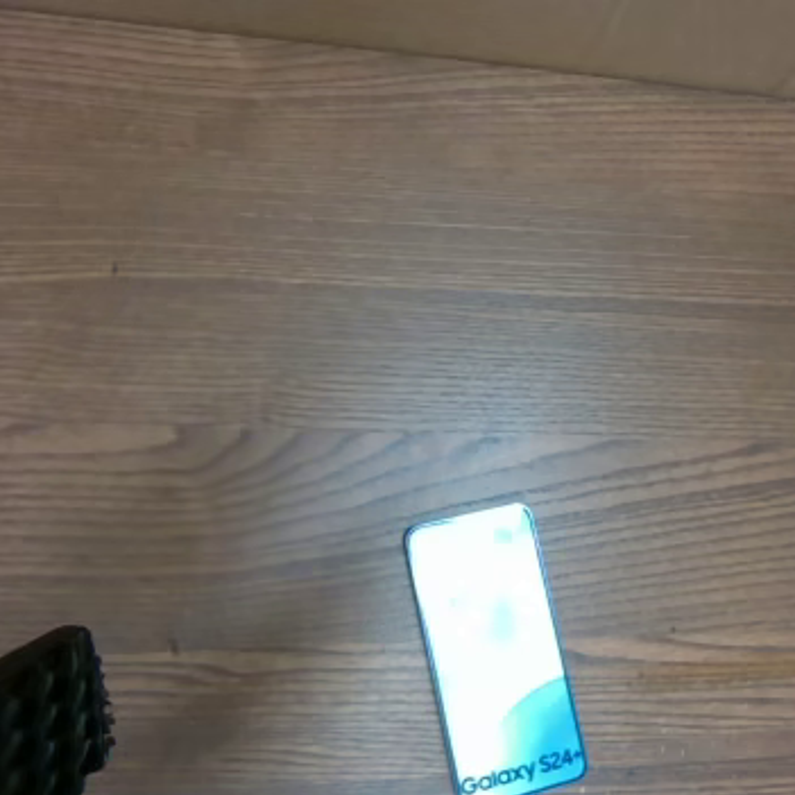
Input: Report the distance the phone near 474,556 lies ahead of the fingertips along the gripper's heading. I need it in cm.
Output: 27.4 centimeters.
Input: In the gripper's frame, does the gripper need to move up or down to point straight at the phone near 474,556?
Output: Down.
